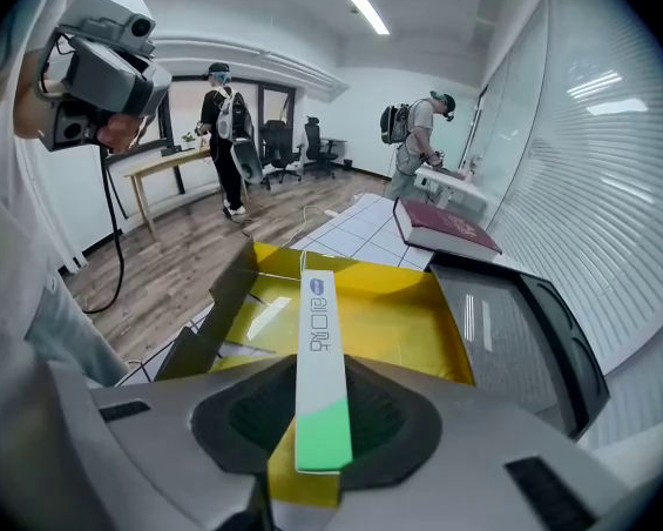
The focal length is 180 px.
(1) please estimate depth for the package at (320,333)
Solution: 3.9 inches
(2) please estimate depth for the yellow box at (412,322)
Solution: 7.4 inches
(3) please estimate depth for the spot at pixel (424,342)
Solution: 6.7 inches
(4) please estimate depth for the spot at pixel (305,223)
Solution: 75.2 inches
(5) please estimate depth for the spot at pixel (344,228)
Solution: 13.2 inches
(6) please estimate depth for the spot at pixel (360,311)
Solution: 7.6 inches
